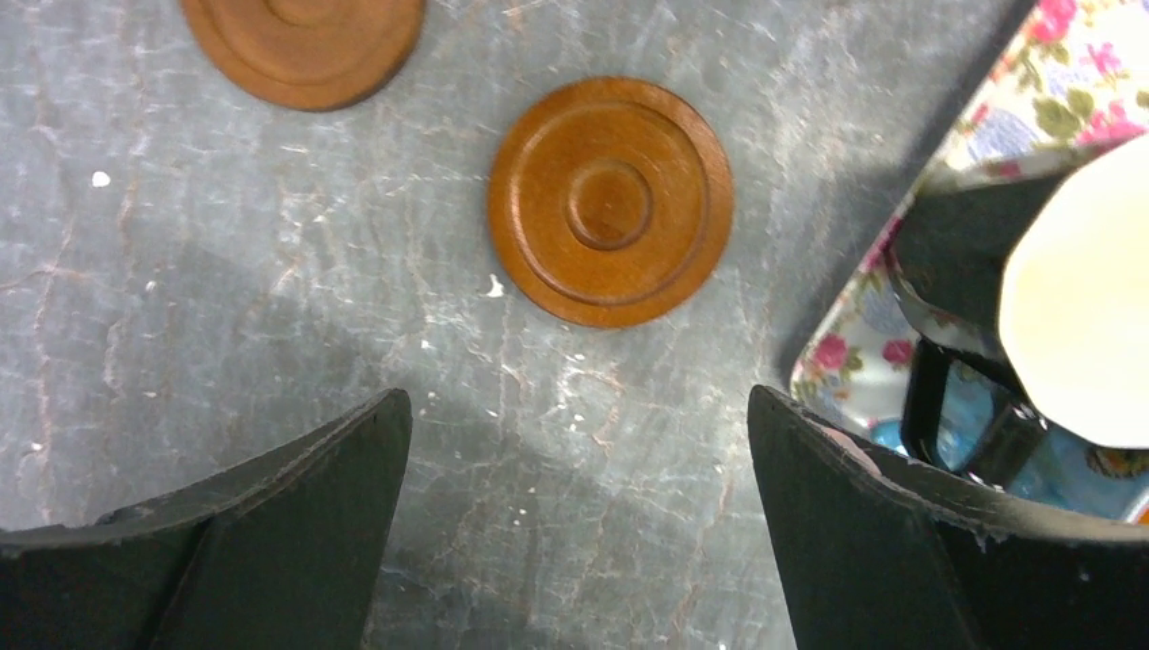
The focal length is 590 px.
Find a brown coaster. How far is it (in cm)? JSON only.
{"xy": [611, 188], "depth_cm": 26.1}
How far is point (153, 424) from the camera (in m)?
0.313
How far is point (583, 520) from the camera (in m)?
0.305
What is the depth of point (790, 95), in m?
0.253
